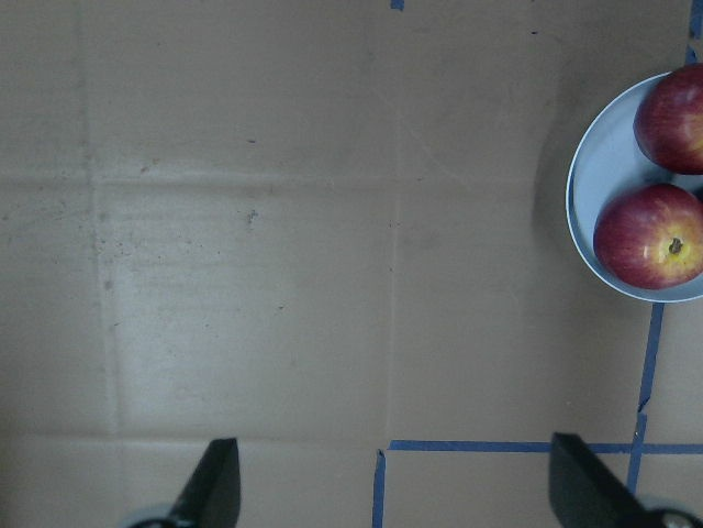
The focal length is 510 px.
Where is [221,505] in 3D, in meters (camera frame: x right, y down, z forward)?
(-0.034, 0.061, 0.127)

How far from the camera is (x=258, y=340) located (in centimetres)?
44.6

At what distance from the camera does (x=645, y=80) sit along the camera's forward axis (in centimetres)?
38.4

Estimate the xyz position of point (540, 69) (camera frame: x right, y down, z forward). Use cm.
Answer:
(14.6, -15.2, 40.4)

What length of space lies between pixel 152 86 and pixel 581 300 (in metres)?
0.400

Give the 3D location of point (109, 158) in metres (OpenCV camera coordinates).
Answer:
(-0.204, -0.083, 0.415)

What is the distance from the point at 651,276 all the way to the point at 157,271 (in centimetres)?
39.0

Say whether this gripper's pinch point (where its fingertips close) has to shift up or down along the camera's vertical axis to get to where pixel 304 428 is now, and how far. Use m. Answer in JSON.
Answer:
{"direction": "down", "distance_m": 0.093}

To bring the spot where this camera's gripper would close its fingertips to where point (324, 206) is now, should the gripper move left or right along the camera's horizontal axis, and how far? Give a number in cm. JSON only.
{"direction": "left", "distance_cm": 3.9}

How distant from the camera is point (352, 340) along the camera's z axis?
44.7 centimetres

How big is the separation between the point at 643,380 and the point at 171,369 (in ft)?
1.384

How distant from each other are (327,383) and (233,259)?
0.453ft

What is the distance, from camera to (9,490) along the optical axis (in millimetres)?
473

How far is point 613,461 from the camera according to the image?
0.471 metres

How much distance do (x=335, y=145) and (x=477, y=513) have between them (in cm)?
36.4

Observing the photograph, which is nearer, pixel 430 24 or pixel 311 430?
pixel 430 24

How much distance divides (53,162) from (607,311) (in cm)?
48.5

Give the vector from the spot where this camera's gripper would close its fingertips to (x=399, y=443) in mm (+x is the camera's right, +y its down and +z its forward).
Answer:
(27, 108, 306)

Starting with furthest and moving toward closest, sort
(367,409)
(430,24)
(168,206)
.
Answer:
(367,409)
(168,206)
(430,24)

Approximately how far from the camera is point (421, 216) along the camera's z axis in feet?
1.398

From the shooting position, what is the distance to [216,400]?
457 mm

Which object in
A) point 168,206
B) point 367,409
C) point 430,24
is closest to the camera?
point 430,24

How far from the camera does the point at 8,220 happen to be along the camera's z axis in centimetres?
42.3

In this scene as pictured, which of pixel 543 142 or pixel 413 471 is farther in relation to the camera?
pixel 413 471

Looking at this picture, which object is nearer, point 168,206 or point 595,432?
point 168,206

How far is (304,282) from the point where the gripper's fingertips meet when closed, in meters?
0.285

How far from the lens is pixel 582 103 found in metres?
0.409
